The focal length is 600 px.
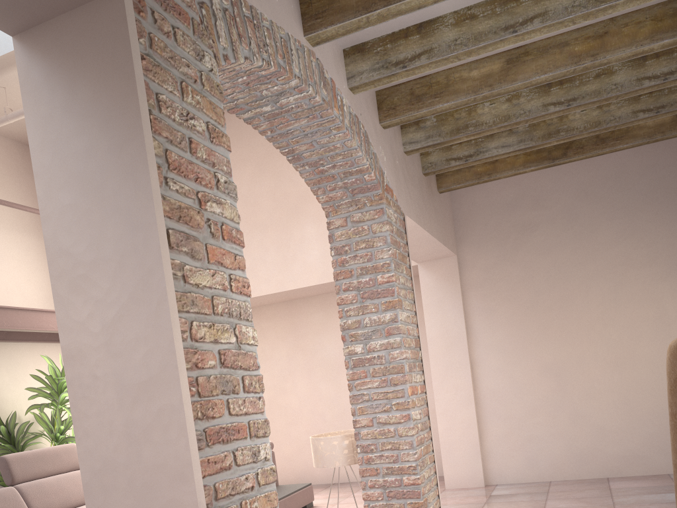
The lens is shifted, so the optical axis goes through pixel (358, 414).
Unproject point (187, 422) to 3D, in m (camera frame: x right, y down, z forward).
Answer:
(-0.45, 0.02, 1.58)

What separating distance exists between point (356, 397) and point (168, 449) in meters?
2.24

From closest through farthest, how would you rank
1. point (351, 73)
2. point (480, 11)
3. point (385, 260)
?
point (480, 11)
point (351, 73)
point (385, 260)

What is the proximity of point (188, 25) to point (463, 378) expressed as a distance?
14.3ft

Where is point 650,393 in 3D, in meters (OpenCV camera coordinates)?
(2.58, -0.19, 5.31)

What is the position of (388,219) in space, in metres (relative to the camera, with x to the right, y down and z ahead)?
(0.18, -1.19, 3.65)

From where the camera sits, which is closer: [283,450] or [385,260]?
[385,260]

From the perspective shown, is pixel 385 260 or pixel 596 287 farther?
pixel 596 287

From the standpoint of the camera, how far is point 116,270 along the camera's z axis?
161 centimetres

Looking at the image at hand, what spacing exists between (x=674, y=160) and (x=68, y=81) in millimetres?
5057

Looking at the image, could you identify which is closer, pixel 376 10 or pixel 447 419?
pixel 376 10

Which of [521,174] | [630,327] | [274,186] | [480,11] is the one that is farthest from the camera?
[274,186]

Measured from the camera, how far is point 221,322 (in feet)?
5.92

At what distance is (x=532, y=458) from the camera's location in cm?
571

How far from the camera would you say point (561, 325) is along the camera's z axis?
5.51m

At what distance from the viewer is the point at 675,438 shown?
183 centimetres

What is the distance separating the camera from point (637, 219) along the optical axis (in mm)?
5216

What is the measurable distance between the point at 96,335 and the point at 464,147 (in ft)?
12.2

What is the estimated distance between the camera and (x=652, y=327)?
5.25 m

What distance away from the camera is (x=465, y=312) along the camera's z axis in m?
5.80

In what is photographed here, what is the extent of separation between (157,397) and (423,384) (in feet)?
8.52

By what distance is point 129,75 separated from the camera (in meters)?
1.54

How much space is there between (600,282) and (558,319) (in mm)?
470
